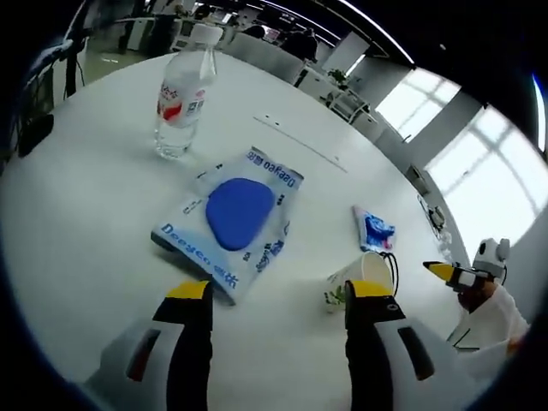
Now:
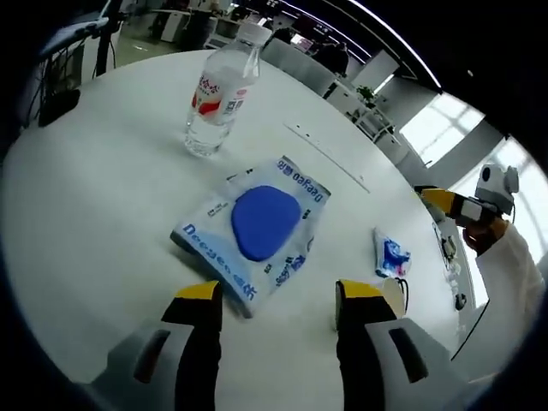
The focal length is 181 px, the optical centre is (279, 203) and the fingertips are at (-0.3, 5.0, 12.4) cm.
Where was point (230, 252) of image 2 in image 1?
[208, 245]
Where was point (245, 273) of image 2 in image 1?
[225, 263]
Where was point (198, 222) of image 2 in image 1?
[174, 221]
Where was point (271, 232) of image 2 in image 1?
[246, 221]
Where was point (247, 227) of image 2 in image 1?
[222, 220]
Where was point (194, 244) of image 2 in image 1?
[173, 242]
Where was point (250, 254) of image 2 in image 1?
[228, 245]
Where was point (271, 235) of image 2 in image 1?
[246, 224]
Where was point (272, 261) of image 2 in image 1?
[250, 249]
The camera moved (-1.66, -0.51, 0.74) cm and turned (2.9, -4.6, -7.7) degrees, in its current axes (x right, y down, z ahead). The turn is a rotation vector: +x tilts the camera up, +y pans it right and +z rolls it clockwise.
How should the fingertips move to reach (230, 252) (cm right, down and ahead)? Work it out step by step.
In image 1: (208, 245)
Lens distortion: too large to triangulate
Depth ≈ 16.8 cm
Right of the camera ≈ -4.7 cm
Down from the camera ≈ 4.7 cm
From the fingertips = (right, down, depth) - fingertips = (-4.7, 4.7, 16.8) - (-0.3, 5.0, 12.4) = (-4.4, -0.3, 4.4) cm
Would the fingertips close on that exact spot? no
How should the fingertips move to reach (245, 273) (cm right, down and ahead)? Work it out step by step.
In image 1: (225, 263)
Lens distortion: too large to triangulate
Depth ≈ 16.5 cm
Right of the camera ≈ -3.3 cm
Down from the camera ≈ 6.8 cm
From the fingertips = (right, down, depth) - fingertips = (-3.3, 6.8, 16.5) - (-0.3, 5.0, 12.4) = (-3.0, 1.8, 4.1) cm
Would the fingertips close on that exact spot? no
